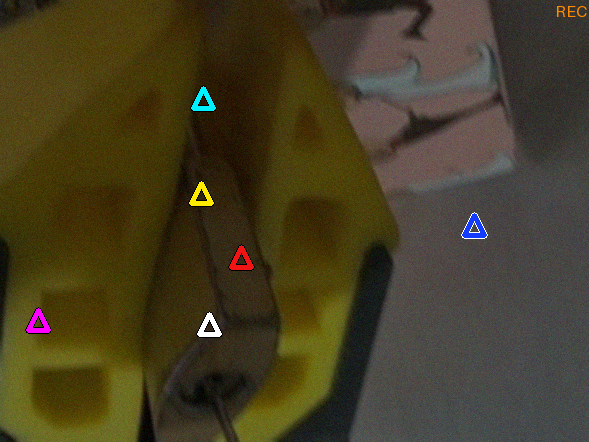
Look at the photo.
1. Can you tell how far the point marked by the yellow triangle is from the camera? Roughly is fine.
In camera coordinates, the point marked by the yellow triangle has a depth of 103 millimeters.
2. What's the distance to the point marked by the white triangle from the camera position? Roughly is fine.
The camera depth at the point marked by the white triangle is 93 millimeters.
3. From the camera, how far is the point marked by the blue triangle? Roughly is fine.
The z-distance from the camera to the point marked by the blue triangle is 269 millimeters.
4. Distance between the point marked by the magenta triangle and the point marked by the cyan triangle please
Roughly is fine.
The actual distance between the point marked by the magenta triangle and the point marked by the cyan triangle is close to 40 millimeters.
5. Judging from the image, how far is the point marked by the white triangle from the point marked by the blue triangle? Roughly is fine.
The segment joining the point marked by the white triangle and the point marked by the blue triangle has a length of 189 millimeters.
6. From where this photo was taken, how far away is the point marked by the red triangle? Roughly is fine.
The range from the camera to the point marked by the red triangle is 98 millimeters.
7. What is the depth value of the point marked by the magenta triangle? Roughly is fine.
The depth of the point marked by the magenta triangle is 98 millimeters.
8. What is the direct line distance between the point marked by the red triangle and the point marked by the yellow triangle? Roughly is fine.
The point marked by the red triangle and the point marked by the yellow triangle are 10 millimeters apart.
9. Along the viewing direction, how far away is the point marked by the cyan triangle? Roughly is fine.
The camera is separated from the point marked by the cyan triangle by 119 millimeters.
